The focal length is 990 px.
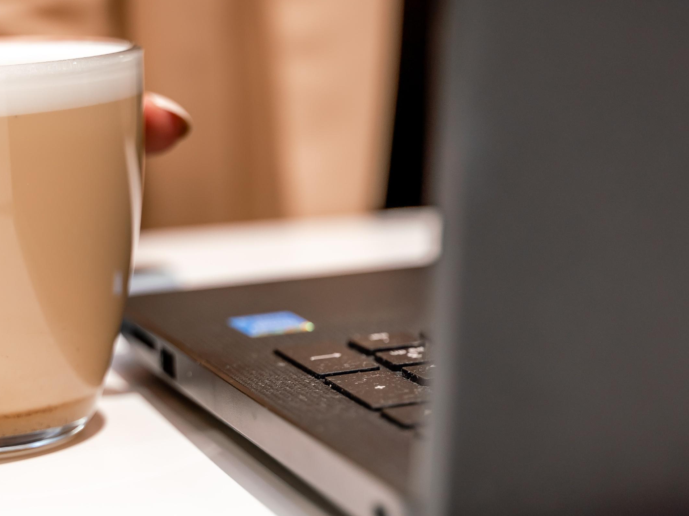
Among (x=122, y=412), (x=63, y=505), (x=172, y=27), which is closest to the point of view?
(x=63, y=505)

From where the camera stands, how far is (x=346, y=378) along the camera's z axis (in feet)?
0.97

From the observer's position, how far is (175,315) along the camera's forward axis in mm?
395

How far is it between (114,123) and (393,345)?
0.12 metres

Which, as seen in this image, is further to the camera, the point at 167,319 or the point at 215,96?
the point at 215,96

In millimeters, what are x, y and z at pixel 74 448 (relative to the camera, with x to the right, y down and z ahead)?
(-89, 62, 328)

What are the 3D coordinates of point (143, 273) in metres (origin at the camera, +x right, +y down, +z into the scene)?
(-0.11, 0.01, 0.55)

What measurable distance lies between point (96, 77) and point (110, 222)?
0.05 m

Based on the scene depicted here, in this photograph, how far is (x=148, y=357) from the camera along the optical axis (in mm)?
381

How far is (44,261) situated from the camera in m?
0.30

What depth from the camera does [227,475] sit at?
11.8 inches

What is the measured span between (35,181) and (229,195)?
0.74 meters

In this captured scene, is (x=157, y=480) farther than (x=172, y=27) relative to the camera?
No

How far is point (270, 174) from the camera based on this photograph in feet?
3.25

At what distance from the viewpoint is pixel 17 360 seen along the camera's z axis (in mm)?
306

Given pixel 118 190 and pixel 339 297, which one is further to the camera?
pixel 339 297

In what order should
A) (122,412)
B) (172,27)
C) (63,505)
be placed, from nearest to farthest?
1. (63,505)
2. (122,412)
3. (172,27)

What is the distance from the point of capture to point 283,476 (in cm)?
30

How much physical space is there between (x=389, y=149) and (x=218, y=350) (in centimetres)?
124

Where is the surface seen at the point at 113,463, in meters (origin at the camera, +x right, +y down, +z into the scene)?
(-0.07, 0.06, 0.31)

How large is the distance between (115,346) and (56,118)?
111 millimetres

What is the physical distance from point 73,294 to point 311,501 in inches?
4.0

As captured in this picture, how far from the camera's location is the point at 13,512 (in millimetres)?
277
